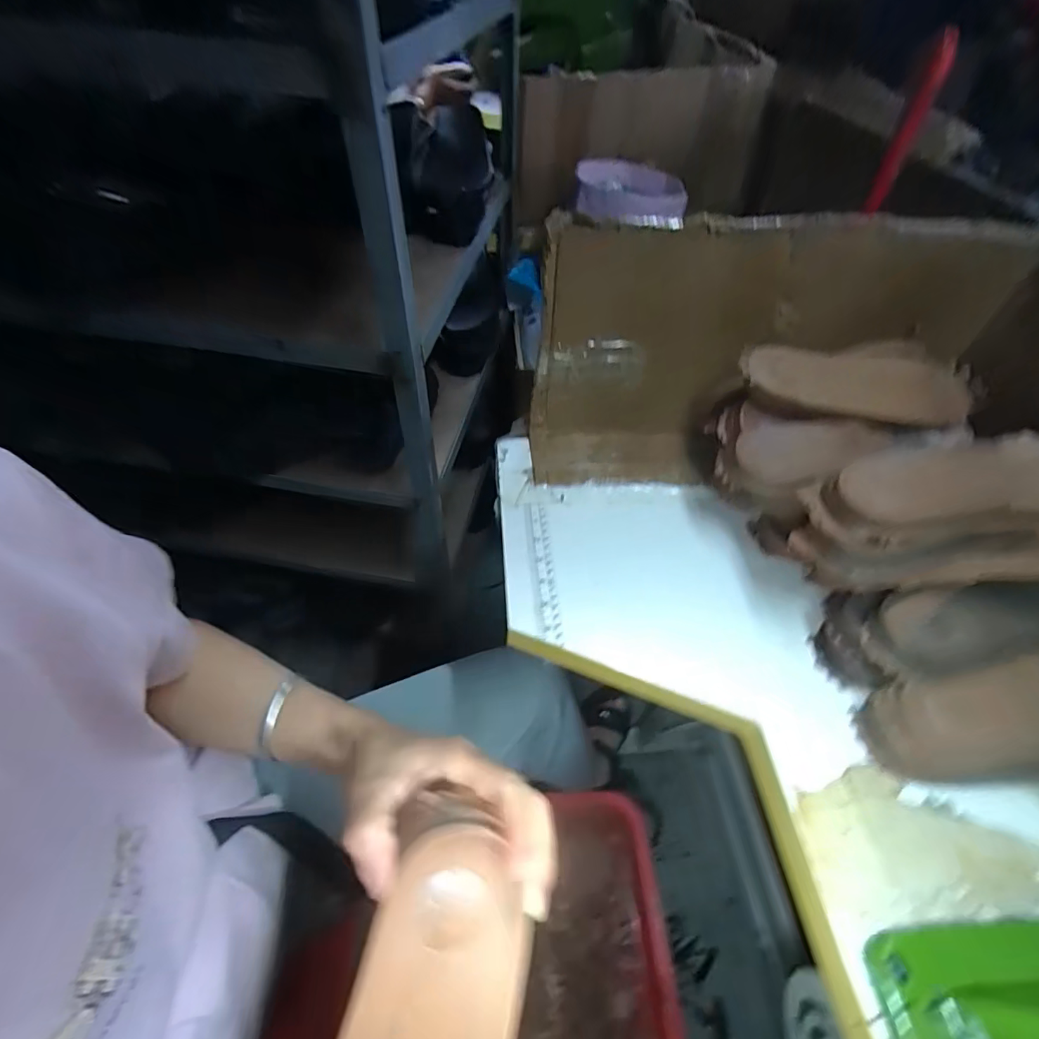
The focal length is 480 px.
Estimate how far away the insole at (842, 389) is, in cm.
51.7
